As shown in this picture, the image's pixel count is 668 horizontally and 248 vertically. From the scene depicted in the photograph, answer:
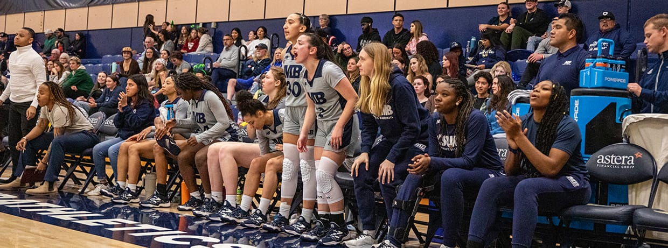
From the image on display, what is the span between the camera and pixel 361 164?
14.6 feet

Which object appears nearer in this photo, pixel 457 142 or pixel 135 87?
pixel 457 142

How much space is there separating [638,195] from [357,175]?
1755 mm

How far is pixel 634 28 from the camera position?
862 centimetres

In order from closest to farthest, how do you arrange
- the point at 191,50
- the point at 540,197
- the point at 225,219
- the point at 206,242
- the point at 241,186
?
the point at 540,197
the point at 206,242
the point at 225,219
the point at 241,186
the point at 191,50

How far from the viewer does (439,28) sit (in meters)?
10.7

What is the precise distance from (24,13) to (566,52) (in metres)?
18.1

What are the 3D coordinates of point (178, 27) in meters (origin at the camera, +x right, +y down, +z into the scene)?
(-3.54, -2.20, 15.12)

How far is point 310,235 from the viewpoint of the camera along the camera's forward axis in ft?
15.0

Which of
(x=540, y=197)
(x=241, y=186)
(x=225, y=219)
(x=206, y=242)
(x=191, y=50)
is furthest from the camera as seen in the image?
(x=191, y=50)

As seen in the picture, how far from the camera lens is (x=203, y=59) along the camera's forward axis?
1213 centimetres

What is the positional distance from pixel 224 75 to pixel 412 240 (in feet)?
22.4

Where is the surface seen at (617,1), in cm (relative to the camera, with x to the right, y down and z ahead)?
(379, -164, 886)

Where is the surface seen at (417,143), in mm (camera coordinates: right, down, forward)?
(561, 134, 4477)

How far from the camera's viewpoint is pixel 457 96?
4.19m

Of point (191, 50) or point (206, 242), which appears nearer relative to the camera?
point (206, 242)

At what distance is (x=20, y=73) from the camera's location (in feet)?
24.2

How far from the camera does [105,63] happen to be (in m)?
15.2

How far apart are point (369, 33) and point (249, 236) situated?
6119 mm

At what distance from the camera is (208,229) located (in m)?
4.90

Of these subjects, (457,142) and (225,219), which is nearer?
(457,142)

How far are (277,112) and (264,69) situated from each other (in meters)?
4.83

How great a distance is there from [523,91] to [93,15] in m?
14.7
